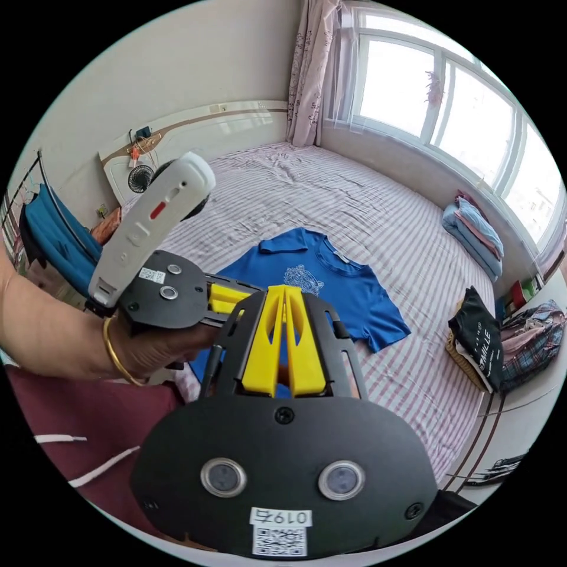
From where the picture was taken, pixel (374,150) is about 1.491 metres away.
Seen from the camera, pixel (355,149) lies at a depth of 1.642 metres.
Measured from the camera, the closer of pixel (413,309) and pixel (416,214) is pixel (413,309).
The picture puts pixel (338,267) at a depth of 0.731 metres.
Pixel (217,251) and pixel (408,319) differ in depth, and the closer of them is pixel (408,319).
